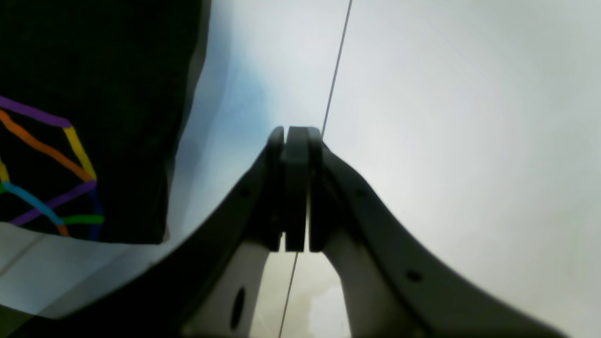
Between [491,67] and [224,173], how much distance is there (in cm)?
20.6

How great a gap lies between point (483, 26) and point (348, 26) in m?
0.095

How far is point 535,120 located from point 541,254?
109 mm

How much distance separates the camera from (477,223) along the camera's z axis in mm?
220

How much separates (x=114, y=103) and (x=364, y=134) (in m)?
0.171

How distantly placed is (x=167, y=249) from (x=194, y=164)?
0.224 feet

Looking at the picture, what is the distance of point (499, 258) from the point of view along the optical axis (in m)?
0.225

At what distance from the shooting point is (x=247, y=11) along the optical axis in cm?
19.0

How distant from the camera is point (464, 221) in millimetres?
219

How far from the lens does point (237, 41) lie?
0.192m

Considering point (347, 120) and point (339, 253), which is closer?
point (339, 253)

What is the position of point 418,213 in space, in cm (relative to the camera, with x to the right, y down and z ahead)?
(9.0, 3.4, 21.6)

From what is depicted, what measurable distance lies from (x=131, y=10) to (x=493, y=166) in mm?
275

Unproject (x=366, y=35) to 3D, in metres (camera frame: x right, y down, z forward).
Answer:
(0.045, -0.091, 0.196)

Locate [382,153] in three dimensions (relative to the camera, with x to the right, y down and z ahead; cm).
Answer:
(6.0, -1.1, 20.8)

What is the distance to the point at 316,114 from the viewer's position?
0.201 m

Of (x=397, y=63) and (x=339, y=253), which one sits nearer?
(x=339, y=253)

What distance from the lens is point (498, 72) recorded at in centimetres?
20.4

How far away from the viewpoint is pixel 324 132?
0.203 meters

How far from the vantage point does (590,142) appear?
21.6 centimetres

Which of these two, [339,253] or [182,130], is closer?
[339,253]
